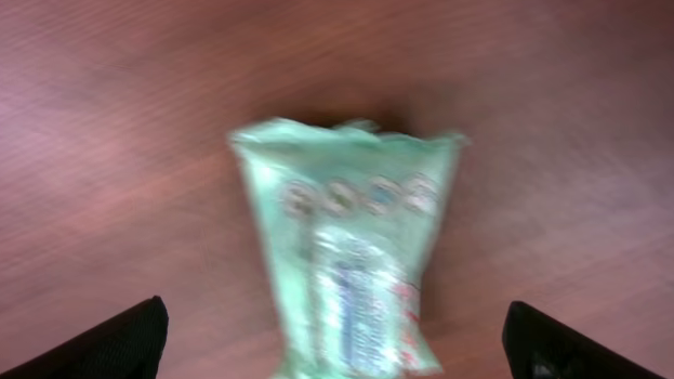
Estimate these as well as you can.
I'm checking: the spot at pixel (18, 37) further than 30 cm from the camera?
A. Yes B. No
B
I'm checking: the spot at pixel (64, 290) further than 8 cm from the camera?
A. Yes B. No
A
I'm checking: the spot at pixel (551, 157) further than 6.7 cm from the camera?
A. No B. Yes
B
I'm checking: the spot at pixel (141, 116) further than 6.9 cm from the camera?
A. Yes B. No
A
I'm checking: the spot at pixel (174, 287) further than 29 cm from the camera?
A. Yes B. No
B
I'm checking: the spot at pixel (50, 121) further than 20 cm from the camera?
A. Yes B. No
B
